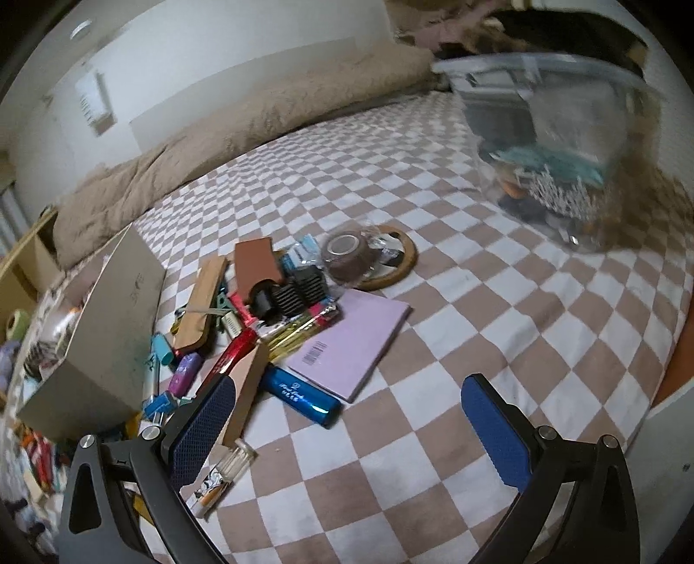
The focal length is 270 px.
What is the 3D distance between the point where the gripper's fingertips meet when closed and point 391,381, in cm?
6.4

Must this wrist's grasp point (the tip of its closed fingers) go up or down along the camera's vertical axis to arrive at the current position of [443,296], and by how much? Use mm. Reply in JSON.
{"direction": "up", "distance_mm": 39}

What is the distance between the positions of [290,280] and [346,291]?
0.05m

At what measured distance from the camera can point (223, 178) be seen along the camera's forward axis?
68.4 cm

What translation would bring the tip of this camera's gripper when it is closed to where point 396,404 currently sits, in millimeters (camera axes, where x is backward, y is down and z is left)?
(-39, 35, -30)

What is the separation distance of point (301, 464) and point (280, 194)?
0.46 metres

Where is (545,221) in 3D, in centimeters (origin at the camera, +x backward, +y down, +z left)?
(-24.4, -9.1, -23.1)

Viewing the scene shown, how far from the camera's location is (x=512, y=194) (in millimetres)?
275

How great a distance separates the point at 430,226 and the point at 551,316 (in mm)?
174

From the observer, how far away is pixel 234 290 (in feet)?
1.02

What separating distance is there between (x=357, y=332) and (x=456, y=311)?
8.4cm

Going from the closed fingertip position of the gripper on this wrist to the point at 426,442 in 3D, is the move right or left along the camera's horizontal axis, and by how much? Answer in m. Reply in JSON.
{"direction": "right", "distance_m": 0.046}

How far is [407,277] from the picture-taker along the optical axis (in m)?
0.25

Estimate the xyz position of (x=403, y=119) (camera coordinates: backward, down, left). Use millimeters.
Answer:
(-655, -529, -160)

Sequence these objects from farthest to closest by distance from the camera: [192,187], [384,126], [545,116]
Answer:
[192,187] → [384,126] → [545,116]

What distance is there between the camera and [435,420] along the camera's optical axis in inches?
5.95

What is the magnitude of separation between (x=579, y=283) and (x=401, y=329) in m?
0.18

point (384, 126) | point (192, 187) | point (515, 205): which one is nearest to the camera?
point (515, 205)

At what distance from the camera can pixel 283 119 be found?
30.71 inches

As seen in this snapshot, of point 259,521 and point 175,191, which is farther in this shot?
point 175,191

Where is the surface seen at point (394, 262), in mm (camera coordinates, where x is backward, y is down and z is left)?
(-258, -35, -43)

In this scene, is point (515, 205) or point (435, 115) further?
point (435, 115)

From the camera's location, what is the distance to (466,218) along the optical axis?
295 millimetres

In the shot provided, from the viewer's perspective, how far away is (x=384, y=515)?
4.65 inches

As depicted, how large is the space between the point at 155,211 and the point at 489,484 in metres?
1.05

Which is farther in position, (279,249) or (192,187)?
(192,187)

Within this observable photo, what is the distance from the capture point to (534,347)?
0.16m
